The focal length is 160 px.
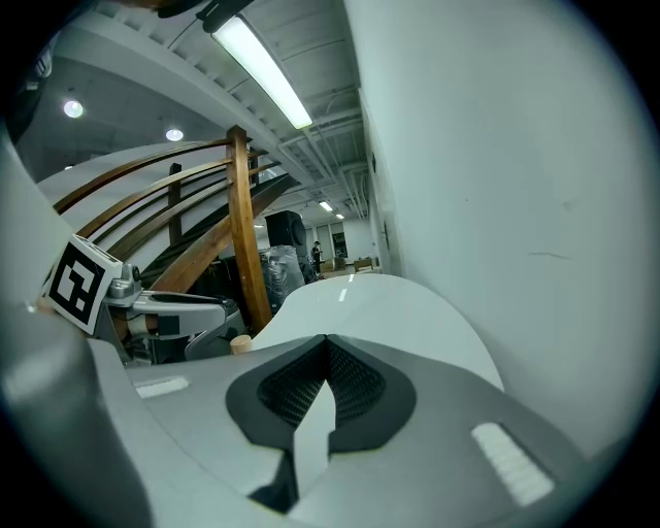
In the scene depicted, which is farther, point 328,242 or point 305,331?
point 328,242

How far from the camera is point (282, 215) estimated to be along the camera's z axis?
2.374 meters

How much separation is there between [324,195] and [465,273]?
334.2 centimetres

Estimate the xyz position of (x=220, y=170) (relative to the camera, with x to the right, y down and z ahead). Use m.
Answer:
(-1.972, -1.676, 2.264)

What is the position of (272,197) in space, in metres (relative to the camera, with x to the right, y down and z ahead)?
(-0.708, -0.825, 1.824)

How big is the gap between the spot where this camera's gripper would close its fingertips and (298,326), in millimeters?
358

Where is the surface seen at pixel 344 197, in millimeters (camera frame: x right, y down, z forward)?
(352, -1471, 3349)

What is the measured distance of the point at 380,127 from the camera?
72.3 cm

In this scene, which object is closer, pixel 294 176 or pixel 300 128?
pixel 300 128

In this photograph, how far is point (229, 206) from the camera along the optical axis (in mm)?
1162

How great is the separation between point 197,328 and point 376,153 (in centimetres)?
141.2

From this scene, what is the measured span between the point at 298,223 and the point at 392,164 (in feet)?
6.870

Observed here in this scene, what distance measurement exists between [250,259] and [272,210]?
8.344 feet

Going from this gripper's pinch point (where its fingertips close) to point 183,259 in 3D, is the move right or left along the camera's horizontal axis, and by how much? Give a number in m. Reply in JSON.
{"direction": "left", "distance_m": 0.914}

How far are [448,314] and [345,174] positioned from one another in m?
2.693

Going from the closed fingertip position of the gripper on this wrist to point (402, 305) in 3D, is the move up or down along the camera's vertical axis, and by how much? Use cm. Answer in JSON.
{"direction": "down", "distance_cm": 7.1}

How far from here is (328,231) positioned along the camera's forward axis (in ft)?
12.917

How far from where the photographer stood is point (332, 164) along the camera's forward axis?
2375mm

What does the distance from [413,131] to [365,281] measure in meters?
0.637

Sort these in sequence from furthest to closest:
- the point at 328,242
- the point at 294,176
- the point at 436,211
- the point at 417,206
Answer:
1. the point at 328,242
2. the point at 294,176
3. the point at 417,206
4. the point at 436,211

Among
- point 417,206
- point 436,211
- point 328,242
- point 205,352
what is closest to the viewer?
point 436,211

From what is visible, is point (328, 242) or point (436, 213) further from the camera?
point (328, 242)

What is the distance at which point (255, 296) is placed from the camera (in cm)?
119.7

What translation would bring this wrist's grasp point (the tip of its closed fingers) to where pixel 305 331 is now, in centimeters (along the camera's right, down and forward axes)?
(-5.5, 12.8, 28.7)

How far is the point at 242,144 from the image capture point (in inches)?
45.21

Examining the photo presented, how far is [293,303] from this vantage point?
62.7 centimetres

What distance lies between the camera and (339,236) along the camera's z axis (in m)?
4.034
